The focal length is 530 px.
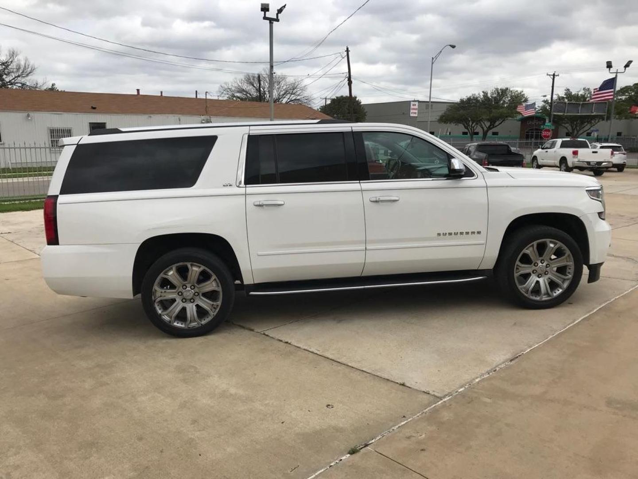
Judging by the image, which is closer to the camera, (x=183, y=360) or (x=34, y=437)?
(x=34, y=437)

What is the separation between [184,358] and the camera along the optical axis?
4.33m

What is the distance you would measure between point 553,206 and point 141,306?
4423 millimetres

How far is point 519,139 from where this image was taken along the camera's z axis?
7469 centimetres

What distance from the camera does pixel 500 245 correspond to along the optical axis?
16.9 ft

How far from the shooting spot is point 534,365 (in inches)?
156

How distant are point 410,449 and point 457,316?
2369 mm

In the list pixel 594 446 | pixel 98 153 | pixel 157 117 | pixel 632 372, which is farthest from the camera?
pixel 157 117

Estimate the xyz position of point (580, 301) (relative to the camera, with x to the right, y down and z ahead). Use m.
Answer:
(2.72, 0.65, 5.51)

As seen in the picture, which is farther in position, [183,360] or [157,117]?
[157,117]

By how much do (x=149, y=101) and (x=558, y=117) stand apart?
167 feet

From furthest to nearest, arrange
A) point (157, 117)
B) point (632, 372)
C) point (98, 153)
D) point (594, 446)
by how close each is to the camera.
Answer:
1. point (157, 117)
2. point (98, 153)
3. point (632, 372)
4. point (594, 446)

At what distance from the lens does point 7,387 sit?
12.6 ft

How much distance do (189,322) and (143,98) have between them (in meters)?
40.1

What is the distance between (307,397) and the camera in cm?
360

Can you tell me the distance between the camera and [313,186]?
187 inches

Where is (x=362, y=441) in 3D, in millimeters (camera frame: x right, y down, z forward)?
(254, 1171, 3072)

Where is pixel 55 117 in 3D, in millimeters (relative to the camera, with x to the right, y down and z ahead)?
(-17484, -8073, 35062)

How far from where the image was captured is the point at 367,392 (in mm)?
3639

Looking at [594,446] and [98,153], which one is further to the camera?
[98,153]

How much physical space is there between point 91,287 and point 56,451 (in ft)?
5.96

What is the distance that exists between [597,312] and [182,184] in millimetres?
4112

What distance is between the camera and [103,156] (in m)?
4.64
